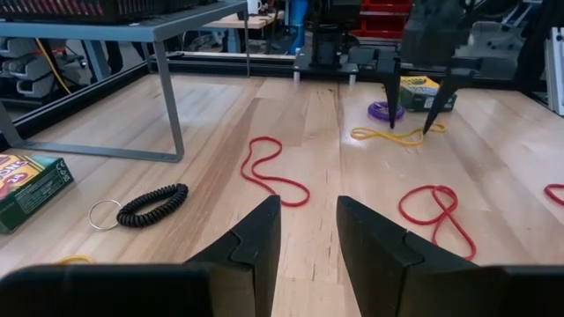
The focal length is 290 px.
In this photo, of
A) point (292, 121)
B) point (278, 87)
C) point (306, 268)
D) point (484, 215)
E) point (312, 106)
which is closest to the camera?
point (306, 268)

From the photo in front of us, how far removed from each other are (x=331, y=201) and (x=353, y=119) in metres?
0.185

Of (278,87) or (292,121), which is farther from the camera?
(278,87)

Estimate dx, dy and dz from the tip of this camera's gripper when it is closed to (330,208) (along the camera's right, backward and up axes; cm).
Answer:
(3.1, -14.3, -2.3)

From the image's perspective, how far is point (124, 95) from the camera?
19.06 inches

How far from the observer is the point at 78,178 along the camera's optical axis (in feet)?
0.944

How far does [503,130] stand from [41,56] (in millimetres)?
2954

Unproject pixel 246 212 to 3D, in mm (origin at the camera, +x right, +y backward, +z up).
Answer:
(-33, -248, -45)

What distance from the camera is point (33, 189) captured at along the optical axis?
23.9cm

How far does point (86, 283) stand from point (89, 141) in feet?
1.265

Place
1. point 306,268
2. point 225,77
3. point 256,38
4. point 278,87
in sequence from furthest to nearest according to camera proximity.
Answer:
1. point 256,38
2. point 225,77
3. point 278,87
4. point 306,268

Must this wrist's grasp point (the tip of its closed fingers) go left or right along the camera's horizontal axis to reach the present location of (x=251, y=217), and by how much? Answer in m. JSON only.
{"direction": "left", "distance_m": 0.020}

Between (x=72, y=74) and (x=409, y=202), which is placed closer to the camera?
(x=409, y=202)

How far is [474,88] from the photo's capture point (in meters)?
0.530

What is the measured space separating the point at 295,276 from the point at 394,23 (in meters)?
3.996

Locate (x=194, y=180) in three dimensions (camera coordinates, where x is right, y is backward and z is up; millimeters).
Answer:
(-90, -285, -20)

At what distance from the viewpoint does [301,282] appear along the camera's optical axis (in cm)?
19.2

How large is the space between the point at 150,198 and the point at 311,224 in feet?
0.468

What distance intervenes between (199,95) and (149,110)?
89 mm

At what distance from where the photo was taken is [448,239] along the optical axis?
0.225 m

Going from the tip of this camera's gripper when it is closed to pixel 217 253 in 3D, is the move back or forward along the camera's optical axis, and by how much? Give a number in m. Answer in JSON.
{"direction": "back", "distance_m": 0.046}

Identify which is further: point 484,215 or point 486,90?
point 486,90

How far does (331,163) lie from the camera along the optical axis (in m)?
0.313

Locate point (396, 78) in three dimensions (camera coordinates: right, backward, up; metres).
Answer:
(0.138, -0.352, 0.102)

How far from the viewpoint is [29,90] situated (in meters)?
2.233

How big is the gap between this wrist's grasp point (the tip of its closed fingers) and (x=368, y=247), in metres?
0.036

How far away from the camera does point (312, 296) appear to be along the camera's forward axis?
0.601ft
